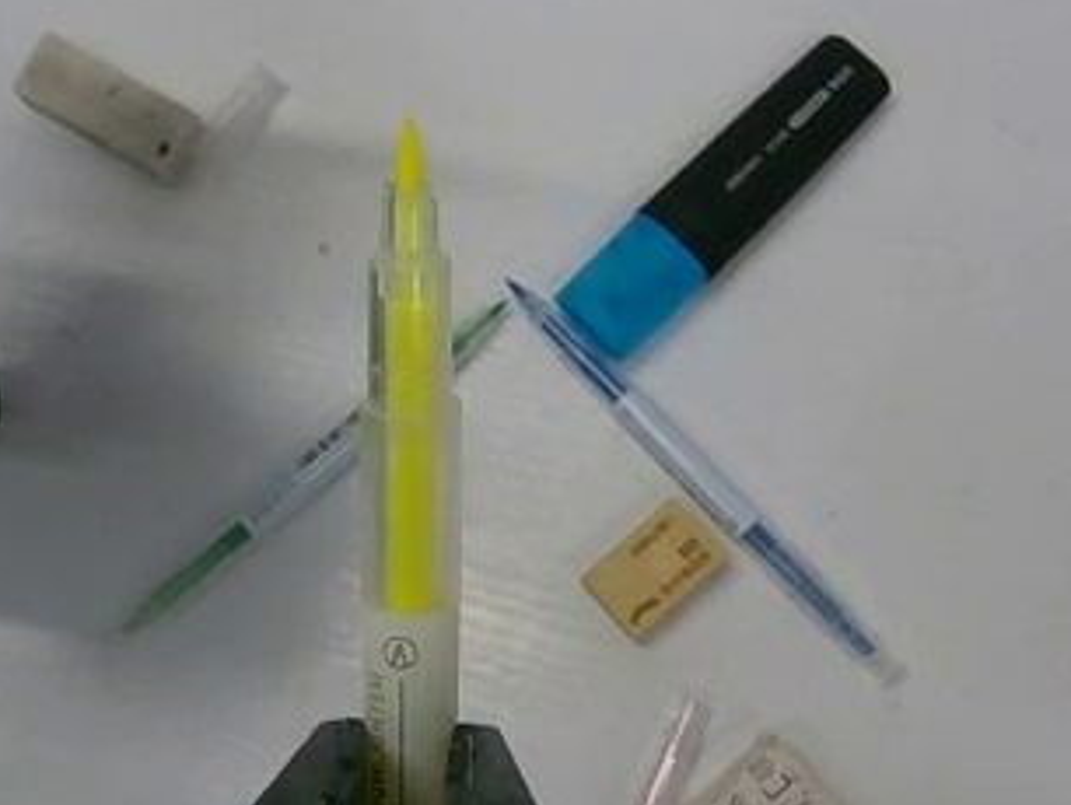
The maximum extent of the blue-ended black marker near [722, 201] is roughly 105 millimetres.
The pale yellow pen near [411, 421] is at a depth of 133 millimetres.
Side to side, the width of the blue-ended black marker near [722, 201] is about 25 millimetres.
The distance between the lens and the blue-ended black marker near [722, 201] is 359 millimetres.
